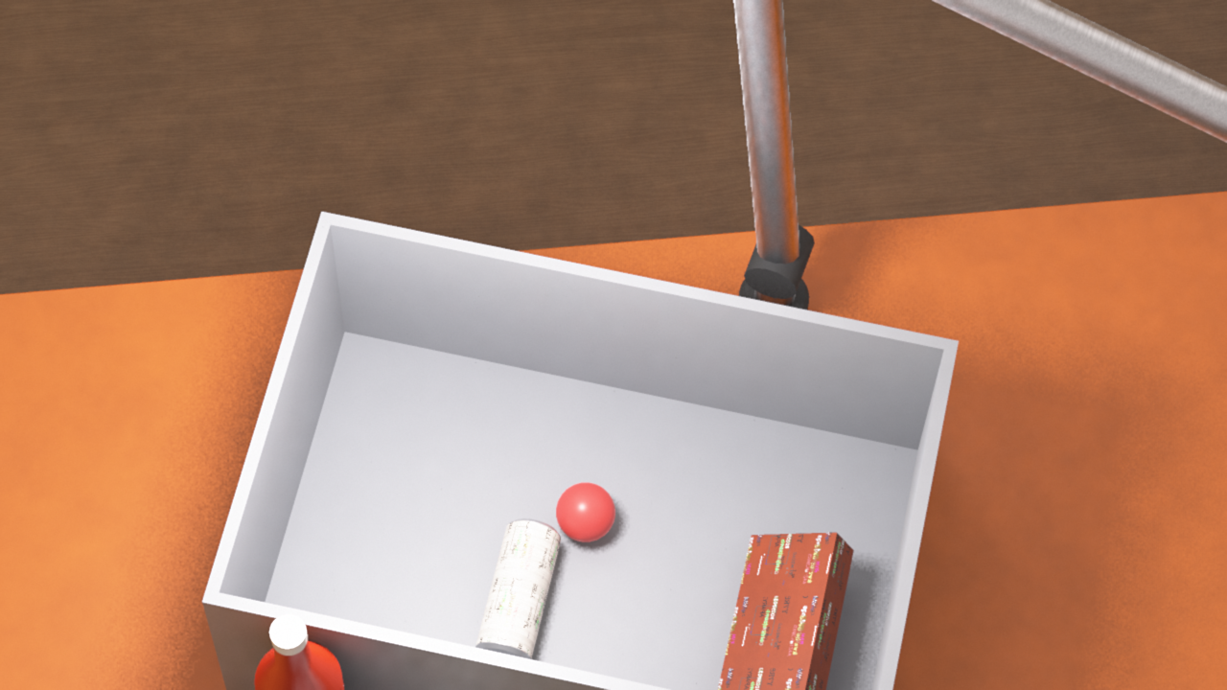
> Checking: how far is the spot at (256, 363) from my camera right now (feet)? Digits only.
9.7
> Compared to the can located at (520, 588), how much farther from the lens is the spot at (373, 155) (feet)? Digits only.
3.3
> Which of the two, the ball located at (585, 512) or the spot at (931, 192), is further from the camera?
spot at (931, 192)
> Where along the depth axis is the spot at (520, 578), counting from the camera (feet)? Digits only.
9.2
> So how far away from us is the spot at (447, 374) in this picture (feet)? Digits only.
9.7
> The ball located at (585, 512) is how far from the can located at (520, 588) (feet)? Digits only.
0.3
